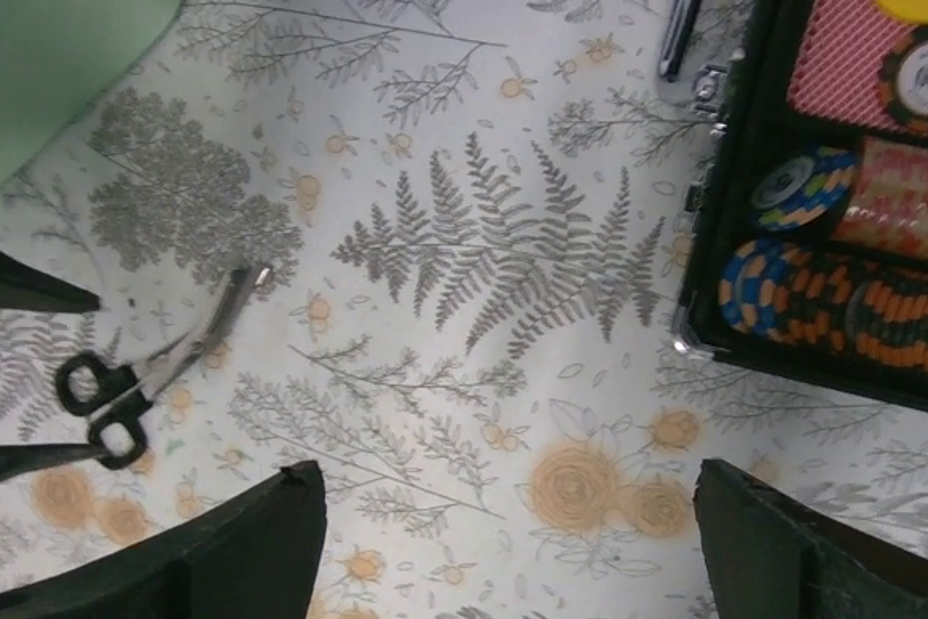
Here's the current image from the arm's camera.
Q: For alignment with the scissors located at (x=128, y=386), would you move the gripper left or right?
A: left
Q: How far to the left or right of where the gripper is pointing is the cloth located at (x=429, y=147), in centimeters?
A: 3.9 centimeters to the left
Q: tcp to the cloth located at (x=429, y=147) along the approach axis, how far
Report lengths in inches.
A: 8.4 inches
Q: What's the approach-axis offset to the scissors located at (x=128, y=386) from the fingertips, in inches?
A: 6.1 inches
